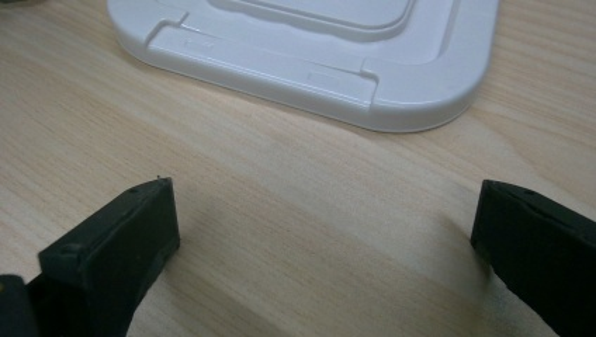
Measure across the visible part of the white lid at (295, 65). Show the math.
Actual size ≈ 13.4 cm
Opposite edges: (152, 65), (487, 65)
Apparent size = 487 - 152 = 335 px
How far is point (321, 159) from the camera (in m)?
0.110
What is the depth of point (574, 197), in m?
0.103
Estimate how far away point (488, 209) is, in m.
0.078
